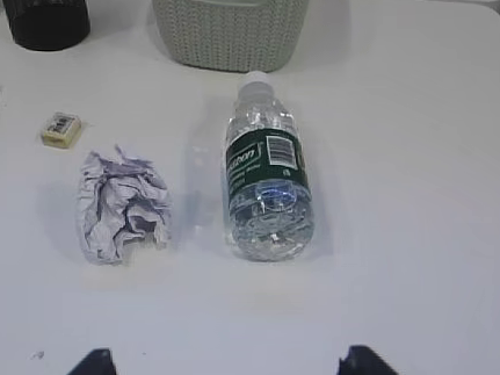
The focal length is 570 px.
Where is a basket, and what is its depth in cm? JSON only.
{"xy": [231, 29], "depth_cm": 51.9}
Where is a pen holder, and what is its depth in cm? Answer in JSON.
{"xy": [48, 17], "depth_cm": 55.0}
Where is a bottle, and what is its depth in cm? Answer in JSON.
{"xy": [272, 221], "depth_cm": 38.2}
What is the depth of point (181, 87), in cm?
54.8
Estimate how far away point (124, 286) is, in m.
0.402
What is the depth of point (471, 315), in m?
0.395
